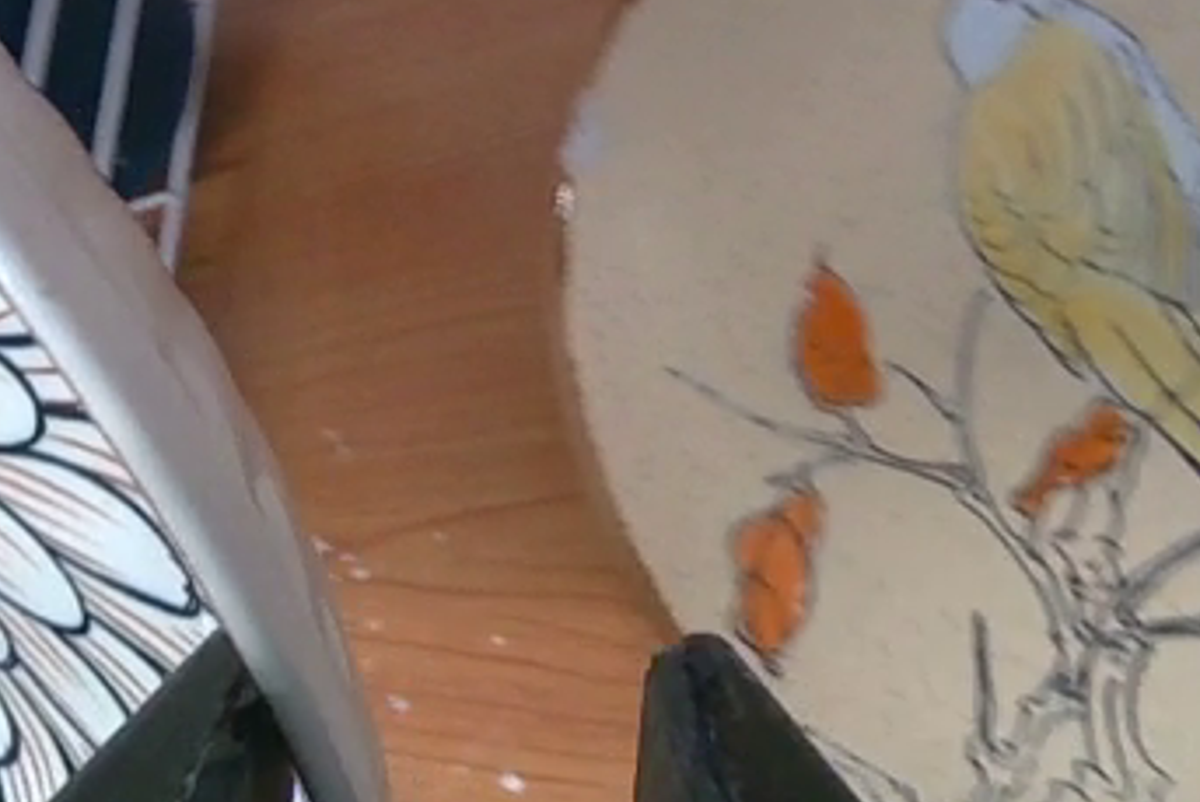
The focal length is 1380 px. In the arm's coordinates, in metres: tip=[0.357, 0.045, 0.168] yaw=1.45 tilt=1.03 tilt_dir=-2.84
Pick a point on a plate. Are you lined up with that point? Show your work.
Plate: at (1079, 155)
Going straight down, the gripper lands at: (1003, 748)
Error right in the picture ≈ 0.024 m
Error up in the picture ≈ 0.085 m
Picture right, in the arm's axes = (cos(yaw), sin(yaw)) = (cos(1.45), sin(1.45)) = (0.121, 0.993)
Picture up, in the arm's axes = (-sin(yaw), cos(yaw)) = (-0.993, 0.121)
Move = error right * picture right + error up * picture up = 0.024 * (0.121, 0.993) + 0.085 * (-0.993, 0.121) = (-0.082, 0.034) m
Target = tip + move = (0.357, 0.045) + (-0.082, 0.034) = (0.275, 0.079) m
Length of the move = sqrt((-0.082)^2 + 0.034^2) = 0.089 m
Lined up (within 0.02 m)? 0.089 >= 0.02, so no
